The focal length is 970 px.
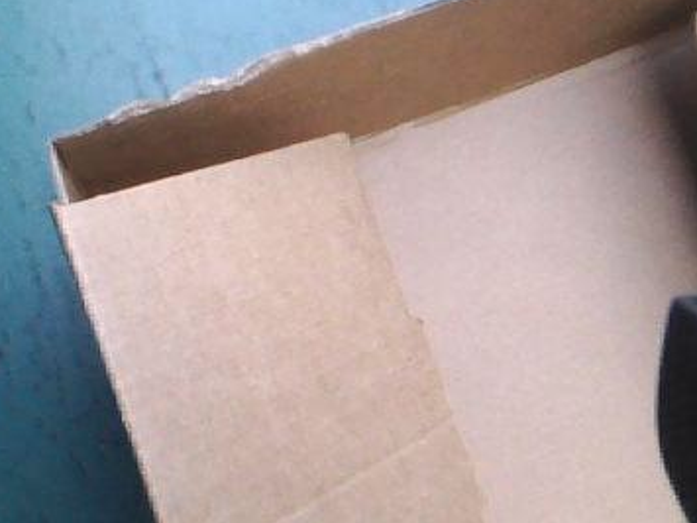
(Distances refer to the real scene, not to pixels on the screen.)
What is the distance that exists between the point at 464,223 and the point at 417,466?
0.368ft

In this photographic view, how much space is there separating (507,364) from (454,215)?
5.6cm

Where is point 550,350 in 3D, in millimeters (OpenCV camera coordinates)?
(72, 31, 361)

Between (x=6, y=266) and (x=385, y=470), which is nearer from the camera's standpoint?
(x=385, y=470)

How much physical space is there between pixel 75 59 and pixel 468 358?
0.581 feet

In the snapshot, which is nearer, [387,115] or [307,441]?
[307,441]

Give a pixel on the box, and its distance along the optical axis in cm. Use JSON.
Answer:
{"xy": [254, 354], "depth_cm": 24.4}

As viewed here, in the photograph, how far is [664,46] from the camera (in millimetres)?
375

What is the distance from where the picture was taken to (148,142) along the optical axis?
0.26 meters

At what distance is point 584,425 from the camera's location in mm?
361

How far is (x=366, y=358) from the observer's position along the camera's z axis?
26.8 centimetres

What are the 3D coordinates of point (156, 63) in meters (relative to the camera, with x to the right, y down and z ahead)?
(-0.070, -0.072, 0.345)

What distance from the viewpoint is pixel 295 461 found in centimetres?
24.8

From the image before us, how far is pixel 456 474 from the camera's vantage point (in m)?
0.28

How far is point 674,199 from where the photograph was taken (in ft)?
1.22

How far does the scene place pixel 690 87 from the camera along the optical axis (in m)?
0.38

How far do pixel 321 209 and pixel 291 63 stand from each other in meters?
0.04
